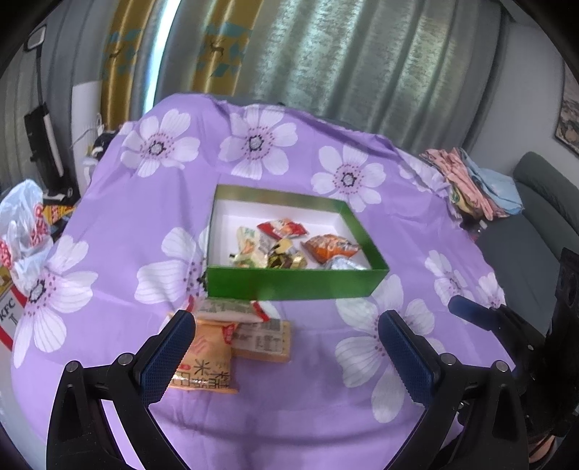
Estimate depth: the point at (358, 231). Answer: 418 millimeters.
Estimate depth: the point at (182, 68). Answer: 692 millimeters.
Estimate depth: the point at (278, 332). Answer: 263 millimeters.
Estimate depth: the point at (232, 264). Answer: 344 millimeters.
Estimate depth: the point at (149, 384). Answer: 57 millimeters.
Estimate depth: the point at (334, 254). Answer: 381 millimeters.
Please report the distance between the lens and the point at (251, 327). Answer: 259 millimeters.
